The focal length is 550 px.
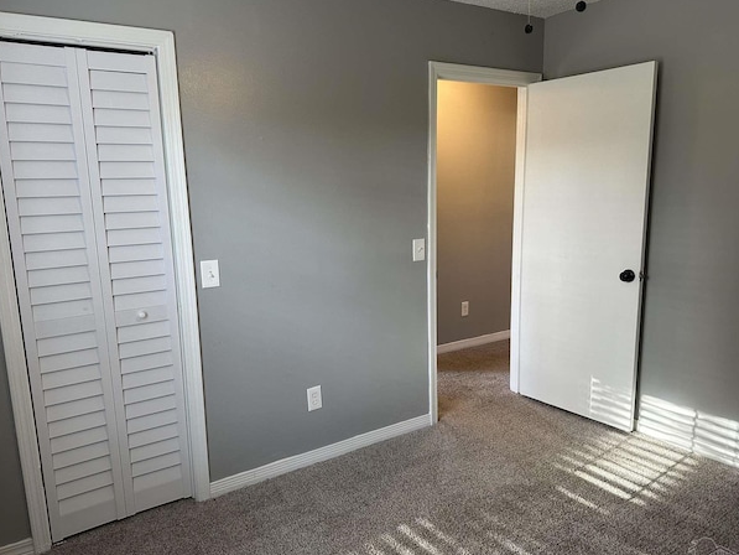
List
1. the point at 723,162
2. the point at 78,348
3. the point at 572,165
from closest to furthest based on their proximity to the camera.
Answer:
the point at 78,348
the point at 723,162
the point at 572,165

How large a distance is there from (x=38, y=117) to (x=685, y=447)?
3.30 meters

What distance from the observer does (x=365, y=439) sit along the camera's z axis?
293 centimetres

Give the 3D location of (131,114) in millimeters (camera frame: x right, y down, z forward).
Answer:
(-921, -630, 2106)

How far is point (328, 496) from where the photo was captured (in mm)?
2483

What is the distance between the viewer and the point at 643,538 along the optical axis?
2.15 metres

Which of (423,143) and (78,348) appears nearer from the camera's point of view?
(78,348)

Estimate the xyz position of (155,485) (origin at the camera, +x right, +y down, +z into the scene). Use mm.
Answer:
(-940, 909, 2371)

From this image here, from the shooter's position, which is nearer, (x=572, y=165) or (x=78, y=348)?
(x=78, y=348)

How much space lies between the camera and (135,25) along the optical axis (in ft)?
6.75

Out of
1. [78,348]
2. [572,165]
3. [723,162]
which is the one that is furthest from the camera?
[572,165]

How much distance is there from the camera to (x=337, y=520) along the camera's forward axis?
230cm

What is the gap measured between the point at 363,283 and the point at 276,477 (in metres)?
1.04

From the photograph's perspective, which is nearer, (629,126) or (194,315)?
(194,315)

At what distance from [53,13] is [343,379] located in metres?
1.96

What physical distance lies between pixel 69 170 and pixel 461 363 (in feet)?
9.96

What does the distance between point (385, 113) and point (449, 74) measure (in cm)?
46

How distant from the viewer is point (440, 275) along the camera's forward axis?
4.38 m

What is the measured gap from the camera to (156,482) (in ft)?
7.79

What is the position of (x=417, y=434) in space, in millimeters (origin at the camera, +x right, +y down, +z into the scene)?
(271, 881, 3067)

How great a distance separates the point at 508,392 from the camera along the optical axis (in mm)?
3628

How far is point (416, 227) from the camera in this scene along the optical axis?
2.92 m

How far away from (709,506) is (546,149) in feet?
6.38
